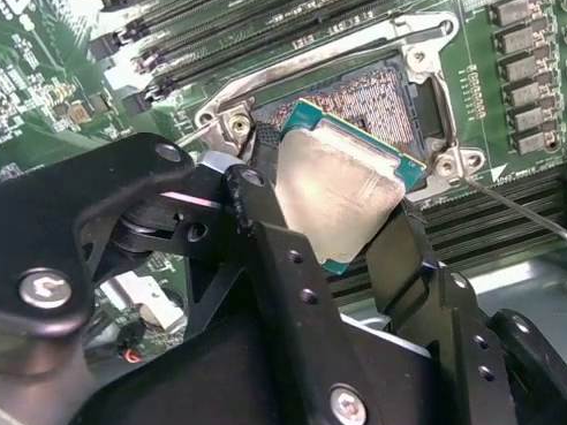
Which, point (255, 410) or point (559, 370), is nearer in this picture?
point (255, 410)

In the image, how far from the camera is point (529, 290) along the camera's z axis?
0.206 metres

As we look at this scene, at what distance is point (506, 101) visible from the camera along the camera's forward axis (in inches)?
6.81

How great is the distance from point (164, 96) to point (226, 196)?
8.6cm

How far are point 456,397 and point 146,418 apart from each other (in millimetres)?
50

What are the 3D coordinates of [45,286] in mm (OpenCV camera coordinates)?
(-32, 10, 62)

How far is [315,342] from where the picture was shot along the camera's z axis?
0.069 meters

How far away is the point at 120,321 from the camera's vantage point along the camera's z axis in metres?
0.242

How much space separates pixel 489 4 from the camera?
6.13 inches

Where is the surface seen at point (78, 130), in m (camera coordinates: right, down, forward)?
(-0.082, -0.033, 0.185)

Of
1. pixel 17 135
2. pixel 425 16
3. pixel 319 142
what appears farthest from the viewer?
pixel 17 135

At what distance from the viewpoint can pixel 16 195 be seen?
0.073 metres

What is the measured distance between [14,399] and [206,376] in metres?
0.023

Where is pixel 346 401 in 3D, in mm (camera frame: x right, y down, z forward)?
(9, 26, 62)

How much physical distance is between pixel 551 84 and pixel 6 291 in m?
0.186

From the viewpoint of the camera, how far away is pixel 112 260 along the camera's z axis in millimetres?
96

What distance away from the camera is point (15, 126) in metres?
0.185

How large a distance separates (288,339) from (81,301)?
29 millimetres

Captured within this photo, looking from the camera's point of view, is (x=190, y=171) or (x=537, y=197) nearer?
(x=190, y=171)

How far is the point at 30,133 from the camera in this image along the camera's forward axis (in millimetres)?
187

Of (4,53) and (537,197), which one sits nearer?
(4,53)

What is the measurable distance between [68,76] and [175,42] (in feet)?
0.147

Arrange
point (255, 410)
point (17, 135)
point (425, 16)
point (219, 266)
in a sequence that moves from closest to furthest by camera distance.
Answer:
point (255, 410), point (219, 266), point (425, 16), point (17, 135)
